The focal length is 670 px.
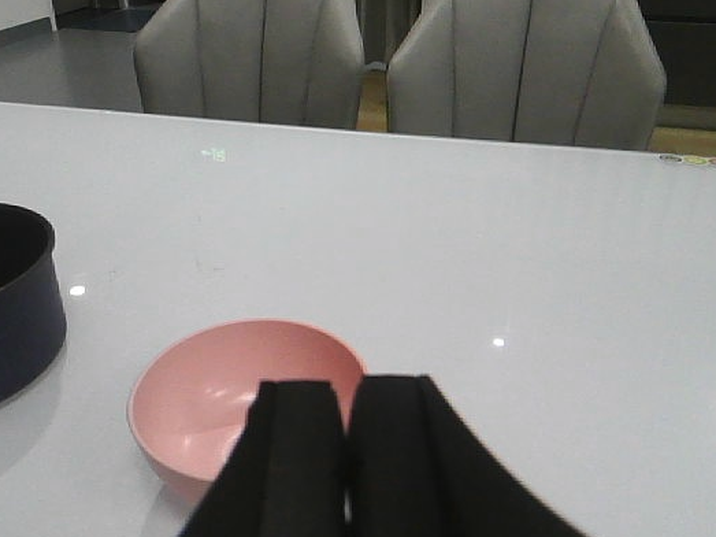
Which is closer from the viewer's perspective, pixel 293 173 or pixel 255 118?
pixel 293 173

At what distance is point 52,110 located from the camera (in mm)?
988

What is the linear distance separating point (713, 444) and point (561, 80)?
906mm

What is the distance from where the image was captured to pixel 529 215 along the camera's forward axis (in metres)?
0.703

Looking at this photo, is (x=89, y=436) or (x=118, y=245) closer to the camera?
(x=89, y=436)

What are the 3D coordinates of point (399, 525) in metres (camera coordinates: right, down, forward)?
(0.005, 0.031, 0.083)

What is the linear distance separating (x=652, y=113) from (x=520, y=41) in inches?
10.74

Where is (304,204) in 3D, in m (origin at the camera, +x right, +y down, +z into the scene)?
(-0.057, -0.068, 0.719)

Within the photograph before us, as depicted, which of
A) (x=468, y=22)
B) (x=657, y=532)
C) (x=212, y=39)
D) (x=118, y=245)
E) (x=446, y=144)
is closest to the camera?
(x=657, y=532)

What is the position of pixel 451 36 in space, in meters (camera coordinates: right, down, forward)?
(0.169, -0.422, 1.223)

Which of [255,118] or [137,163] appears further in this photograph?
[255,118]

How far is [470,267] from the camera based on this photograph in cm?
60.9

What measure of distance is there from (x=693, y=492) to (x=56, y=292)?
1.416 ft

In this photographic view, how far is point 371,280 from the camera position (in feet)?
1.931

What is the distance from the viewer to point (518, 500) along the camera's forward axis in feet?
0.266

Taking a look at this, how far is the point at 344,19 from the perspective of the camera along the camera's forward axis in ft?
4.117

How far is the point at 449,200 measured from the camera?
2.395 ft

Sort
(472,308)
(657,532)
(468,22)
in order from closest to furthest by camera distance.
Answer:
(657,532) < (472,308) < (468,22)

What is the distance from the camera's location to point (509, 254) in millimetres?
632

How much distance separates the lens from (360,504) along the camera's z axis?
8.6 centimetres

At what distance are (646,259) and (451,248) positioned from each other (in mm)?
175

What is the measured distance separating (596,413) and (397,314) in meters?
0.165

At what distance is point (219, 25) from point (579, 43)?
27.22 inches
